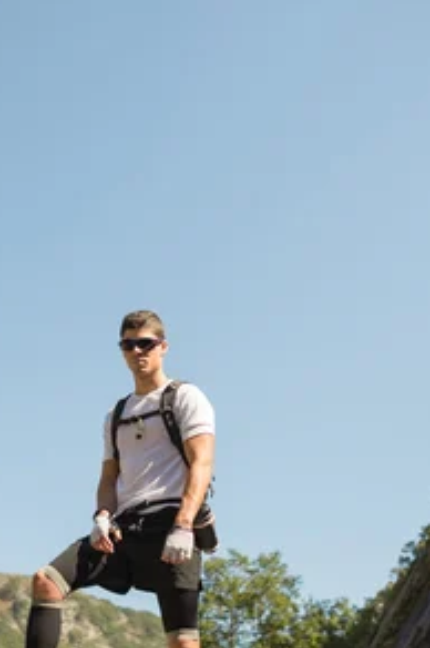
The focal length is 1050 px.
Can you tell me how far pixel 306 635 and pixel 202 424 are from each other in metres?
40.2

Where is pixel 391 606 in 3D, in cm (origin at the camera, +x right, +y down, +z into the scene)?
(481, 779, 2910)

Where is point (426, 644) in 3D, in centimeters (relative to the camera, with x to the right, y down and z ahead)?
(447, 682, 2252)

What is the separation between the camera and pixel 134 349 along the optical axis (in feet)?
25.2

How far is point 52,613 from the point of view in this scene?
720 cm

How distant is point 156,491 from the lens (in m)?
7.43

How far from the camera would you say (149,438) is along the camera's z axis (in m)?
7.55

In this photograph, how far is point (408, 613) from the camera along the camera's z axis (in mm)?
25965

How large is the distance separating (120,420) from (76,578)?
3.88 ft

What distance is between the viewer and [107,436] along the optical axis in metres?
7.83

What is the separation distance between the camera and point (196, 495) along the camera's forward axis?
7.17m

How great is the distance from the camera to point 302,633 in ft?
150

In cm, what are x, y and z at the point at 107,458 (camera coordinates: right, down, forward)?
(-81, 101, 782)

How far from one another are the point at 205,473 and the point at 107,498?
92cm

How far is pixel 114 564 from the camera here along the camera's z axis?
7.35 meters

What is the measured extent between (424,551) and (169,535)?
22.9 metres

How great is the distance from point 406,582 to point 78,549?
2232cm

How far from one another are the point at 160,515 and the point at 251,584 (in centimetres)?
4069
